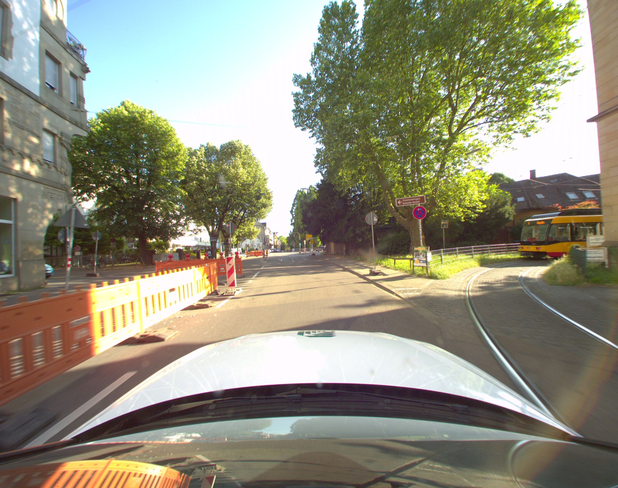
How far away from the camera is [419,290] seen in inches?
268

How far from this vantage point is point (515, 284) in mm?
7398

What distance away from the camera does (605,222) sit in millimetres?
9178

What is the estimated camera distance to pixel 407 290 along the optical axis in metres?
6.90

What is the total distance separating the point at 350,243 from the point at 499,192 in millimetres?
18480

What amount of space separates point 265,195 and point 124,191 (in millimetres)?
15343

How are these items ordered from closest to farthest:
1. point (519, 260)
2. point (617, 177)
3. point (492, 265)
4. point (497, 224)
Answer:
point (617, 177), point (492, 265), point (519, 260), point (497, 224)

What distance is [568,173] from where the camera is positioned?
28.1 meters

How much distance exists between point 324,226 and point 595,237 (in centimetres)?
2630

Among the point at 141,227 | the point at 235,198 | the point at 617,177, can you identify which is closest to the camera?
the point at 617,177

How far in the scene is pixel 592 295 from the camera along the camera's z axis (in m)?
5.48

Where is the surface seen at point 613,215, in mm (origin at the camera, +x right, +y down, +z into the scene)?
(11585, -1021, 8922)

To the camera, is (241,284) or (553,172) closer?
(241,284)

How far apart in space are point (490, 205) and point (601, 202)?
1620cm

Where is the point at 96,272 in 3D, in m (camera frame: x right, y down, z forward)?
(-17.30, 2.36, 18.44)

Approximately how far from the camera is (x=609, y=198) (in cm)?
903

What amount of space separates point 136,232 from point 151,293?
20.0 m

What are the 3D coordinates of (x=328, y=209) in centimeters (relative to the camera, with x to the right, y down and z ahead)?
(187, -395, 2759)

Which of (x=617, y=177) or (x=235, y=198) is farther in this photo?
(x=235, y=198)

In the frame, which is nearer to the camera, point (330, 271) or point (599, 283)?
point (599, 283)

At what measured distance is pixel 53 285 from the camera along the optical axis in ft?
36.7

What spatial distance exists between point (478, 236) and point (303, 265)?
816 inches

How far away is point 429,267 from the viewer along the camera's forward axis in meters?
9.86
